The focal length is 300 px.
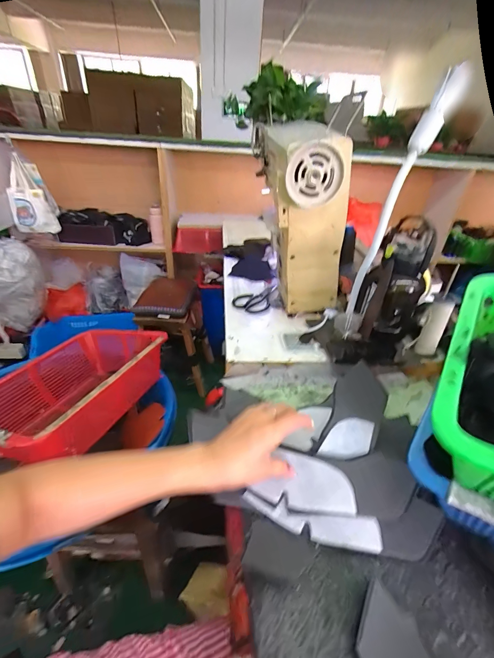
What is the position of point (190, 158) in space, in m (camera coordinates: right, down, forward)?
(-0.323, -0.970, 1.730)

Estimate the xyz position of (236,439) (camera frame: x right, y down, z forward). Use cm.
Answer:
(-1.2, 12.5, 34.5)

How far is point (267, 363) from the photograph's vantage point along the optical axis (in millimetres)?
661

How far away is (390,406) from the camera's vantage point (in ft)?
1.89

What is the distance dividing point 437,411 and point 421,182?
2.02 meters

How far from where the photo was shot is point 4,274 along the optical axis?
1.51 metres

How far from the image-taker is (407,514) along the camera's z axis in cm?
38.6

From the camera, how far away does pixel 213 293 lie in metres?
1.67

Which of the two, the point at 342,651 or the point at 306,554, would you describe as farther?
the point at 306,554

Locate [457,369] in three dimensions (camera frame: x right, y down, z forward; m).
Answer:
(0.212, 0.041, 0.306)

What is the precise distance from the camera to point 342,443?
42.3cm

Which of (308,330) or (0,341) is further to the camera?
(0,341)

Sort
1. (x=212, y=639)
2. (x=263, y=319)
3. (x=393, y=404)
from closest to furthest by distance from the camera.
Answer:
(x=212, y=639) < (x=393, y=404) < (x=263, y=319)

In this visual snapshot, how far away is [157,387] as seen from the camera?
77.7 centimetres

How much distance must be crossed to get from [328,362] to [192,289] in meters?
1.15

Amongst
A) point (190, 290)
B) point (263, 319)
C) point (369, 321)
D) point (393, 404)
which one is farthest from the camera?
point (190, 290)

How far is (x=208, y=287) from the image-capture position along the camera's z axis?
5.388 feet

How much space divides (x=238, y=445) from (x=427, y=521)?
266mm

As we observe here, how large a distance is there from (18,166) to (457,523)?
2.25m

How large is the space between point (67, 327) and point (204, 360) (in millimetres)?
836

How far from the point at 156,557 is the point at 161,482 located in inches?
25.65

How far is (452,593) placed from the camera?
0.33 m

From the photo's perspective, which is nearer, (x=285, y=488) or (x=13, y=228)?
(x=285, y=488)
